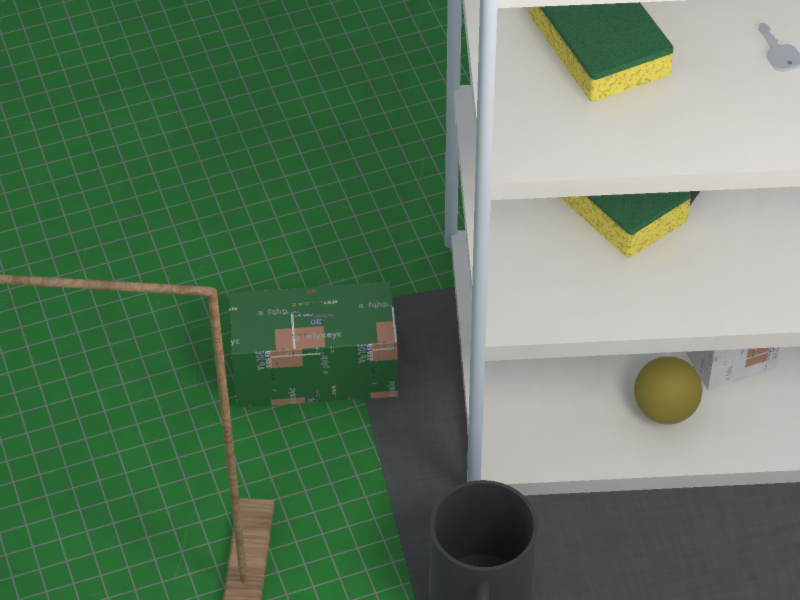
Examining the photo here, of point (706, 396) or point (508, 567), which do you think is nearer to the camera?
point (508, 567)

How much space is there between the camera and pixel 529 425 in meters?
1.95

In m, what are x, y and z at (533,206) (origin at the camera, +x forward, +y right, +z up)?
(1.860, 0.107, 0.075)

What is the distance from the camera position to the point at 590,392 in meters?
1.98

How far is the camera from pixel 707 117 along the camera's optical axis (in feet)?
5.46

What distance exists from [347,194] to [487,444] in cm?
32.0

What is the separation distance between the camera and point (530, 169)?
163.5 cm

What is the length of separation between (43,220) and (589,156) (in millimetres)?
668

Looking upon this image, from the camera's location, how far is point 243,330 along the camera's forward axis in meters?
1.95

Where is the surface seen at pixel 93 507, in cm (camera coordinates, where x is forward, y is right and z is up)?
(192.9, -25.4, -17.2)

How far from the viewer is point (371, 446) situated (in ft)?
6.45

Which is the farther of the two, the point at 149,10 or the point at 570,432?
the point at 149,10

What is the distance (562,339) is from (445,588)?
0.21 metres

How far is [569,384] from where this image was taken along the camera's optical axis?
6.500 ft

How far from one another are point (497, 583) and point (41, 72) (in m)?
0.76

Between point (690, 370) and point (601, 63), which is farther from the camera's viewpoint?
point (690, 370)

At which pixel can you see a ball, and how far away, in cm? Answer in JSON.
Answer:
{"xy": [668, 390], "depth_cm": 191.3}

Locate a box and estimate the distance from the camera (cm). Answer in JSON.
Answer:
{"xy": [313, 344], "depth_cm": 193.6}

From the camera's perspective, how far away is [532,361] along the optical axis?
2.00m
